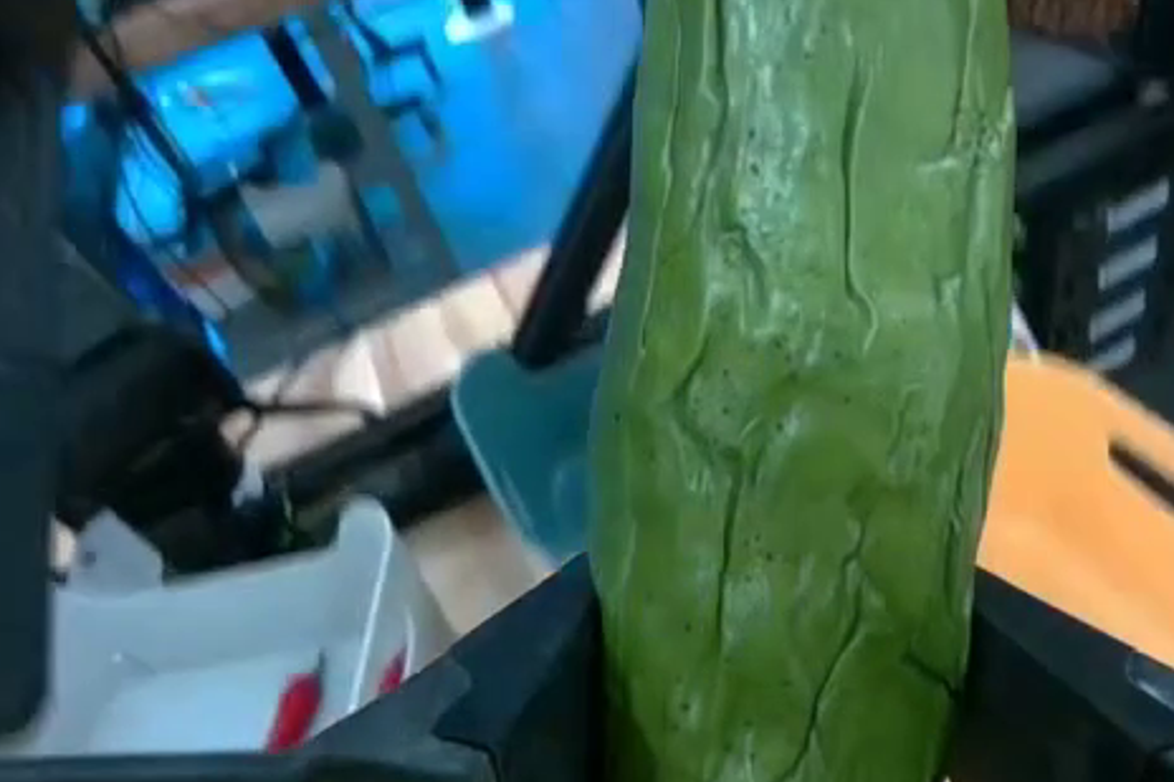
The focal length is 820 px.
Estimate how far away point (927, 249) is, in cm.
7.4
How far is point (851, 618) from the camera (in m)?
0.076
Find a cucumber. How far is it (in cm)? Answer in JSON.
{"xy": [798, 418], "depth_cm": 7.4}
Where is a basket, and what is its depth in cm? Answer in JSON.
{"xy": [1165, 555], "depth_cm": 26.9}
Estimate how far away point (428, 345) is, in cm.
51.6
